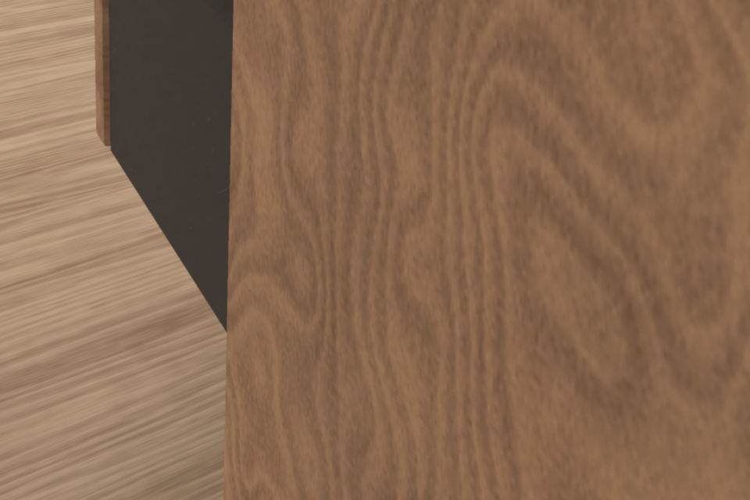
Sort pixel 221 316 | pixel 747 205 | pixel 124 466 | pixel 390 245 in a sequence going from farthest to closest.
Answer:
1. pixel 124 466
2. pixel 221 316
3. pixel 390 245
4. pixel 747 205

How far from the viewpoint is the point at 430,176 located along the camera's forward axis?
221 mm

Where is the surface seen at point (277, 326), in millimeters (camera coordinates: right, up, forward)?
(-19, -15, 300)

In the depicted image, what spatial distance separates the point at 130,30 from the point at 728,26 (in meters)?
0.317

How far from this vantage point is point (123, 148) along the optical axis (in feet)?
1.545

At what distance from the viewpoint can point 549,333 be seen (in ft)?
0.626

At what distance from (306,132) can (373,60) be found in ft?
0.121

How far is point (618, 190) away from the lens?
0.563 ft

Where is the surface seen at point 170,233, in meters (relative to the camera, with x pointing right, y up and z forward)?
(-0.056, 0.005, 0.422)

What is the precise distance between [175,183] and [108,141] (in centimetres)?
8.4

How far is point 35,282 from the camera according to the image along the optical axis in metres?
0.645

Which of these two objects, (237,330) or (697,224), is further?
(237,330)

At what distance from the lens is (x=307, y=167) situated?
27.3cm

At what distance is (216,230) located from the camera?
37.6 centimetres

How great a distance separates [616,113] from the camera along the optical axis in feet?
0.559

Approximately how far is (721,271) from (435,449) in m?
0.084

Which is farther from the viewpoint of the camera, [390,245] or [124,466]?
[124,466]

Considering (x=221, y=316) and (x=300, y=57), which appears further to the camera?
(x=221, y=316)

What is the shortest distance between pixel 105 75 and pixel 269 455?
20.1cm

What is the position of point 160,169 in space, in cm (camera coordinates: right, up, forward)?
(-6.0, 2.2, 42.7)

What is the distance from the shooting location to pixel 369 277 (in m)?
0.249

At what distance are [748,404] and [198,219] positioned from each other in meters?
0.255

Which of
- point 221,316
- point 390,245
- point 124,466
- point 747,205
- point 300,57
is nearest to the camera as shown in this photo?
point 747,205
